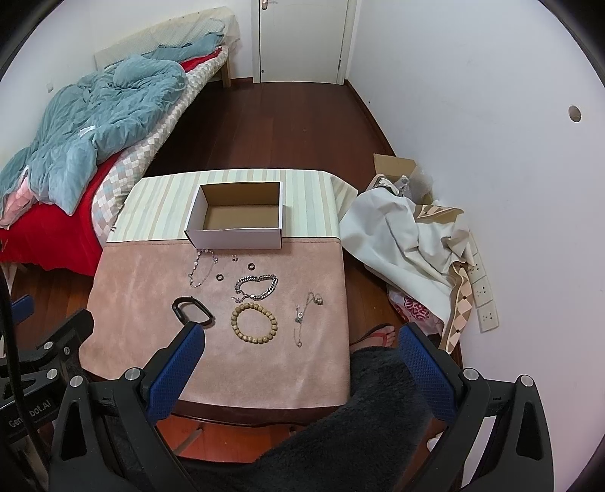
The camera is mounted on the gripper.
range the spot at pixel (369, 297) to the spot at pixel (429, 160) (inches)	27
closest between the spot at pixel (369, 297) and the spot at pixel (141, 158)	spot at pixel (141, 158)
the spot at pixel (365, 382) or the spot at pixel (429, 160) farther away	spot at pixel (429, 160)
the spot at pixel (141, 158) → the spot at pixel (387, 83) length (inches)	58
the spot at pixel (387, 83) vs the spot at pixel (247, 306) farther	spot at pixel (387, 83)
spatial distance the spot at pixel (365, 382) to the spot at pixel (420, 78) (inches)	50
